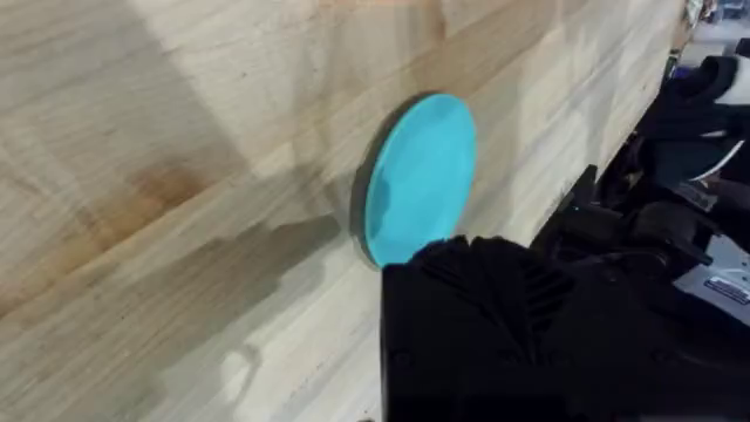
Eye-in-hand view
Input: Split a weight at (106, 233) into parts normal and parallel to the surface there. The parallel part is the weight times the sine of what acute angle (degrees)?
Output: 0
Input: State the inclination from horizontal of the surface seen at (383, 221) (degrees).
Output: 5
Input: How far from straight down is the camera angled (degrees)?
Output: 54
